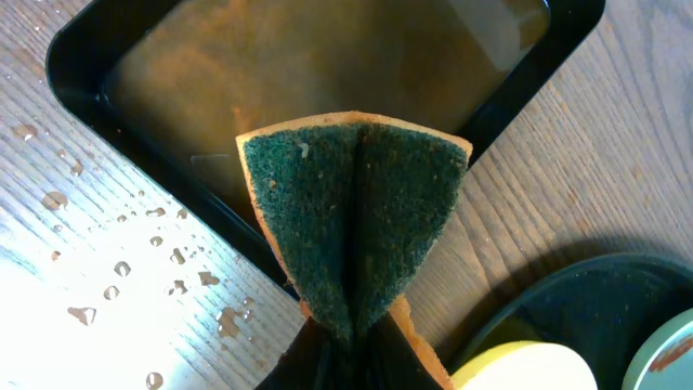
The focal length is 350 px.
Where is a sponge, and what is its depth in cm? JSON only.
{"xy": [354, 173], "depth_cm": 8.1}
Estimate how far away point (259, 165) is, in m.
0.073
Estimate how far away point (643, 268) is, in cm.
29.5
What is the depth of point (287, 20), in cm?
20.8
